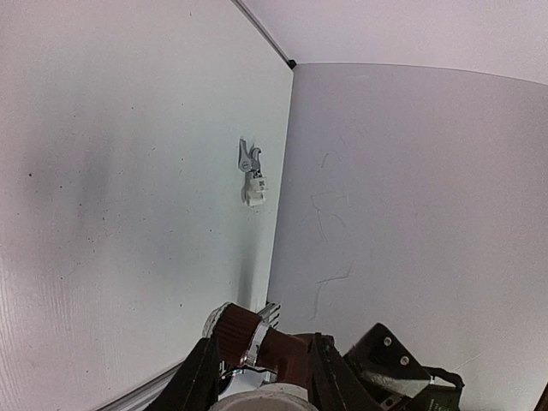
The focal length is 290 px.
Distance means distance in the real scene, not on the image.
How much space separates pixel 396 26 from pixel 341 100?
27.8cm

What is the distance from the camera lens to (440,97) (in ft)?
2.210

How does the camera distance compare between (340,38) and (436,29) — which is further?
(340,38)

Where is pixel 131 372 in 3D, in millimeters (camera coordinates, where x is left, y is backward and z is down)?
(206, -358, 262)

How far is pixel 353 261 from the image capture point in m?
0.759

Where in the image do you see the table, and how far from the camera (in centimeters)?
(128,171), 34.0 centimeters

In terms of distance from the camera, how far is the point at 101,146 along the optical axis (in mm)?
296

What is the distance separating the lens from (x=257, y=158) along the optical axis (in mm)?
630

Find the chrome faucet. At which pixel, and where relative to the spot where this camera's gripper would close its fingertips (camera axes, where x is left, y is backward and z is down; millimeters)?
[251, 168], offset (33, -516, -120)

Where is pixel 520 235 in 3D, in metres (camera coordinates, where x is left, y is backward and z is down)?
(-0.683, -0.575, 0.093)

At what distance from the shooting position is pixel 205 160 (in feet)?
1.602

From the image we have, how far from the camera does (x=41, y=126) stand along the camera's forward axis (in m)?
0.222

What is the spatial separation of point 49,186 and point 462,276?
2.858ft

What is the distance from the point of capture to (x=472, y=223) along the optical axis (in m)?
0.636

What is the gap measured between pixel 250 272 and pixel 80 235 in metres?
0.475

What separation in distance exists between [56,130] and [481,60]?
0.899 metres

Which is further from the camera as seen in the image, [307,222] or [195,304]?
[307,222]

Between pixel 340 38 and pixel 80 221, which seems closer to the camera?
pixel 80 221

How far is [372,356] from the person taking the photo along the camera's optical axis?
196 millimetres
